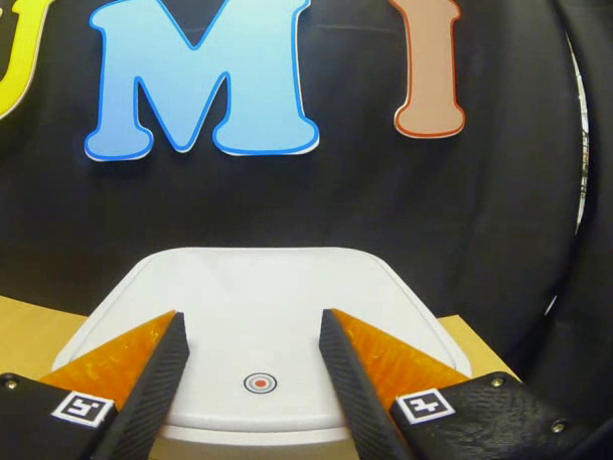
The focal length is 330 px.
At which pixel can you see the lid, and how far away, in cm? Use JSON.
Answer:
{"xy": [260, 321], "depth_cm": 17.4}

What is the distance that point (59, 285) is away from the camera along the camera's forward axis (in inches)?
17.96

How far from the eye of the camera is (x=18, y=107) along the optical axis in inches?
12.95

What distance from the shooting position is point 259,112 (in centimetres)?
39.4

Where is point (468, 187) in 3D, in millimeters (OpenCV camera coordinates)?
(290, -74, 514)

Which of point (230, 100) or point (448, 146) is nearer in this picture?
point (230, 100)

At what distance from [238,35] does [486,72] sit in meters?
0.433

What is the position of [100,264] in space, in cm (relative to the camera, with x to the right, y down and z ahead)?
(-33.5, 7.5, 45.0)

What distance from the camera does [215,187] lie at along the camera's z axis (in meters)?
0.435

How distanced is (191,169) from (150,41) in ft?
0.737

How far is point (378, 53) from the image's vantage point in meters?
0.403

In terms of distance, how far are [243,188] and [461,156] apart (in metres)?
0.368

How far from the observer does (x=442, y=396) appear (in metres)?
0.078

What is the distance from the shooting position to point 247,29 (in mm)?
353

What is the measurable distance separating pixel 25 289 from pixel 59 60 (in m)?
0.504

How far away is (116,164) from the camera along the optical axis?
39.8 cm

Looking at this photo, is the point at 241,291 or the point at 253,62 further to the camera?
the point at 253,62
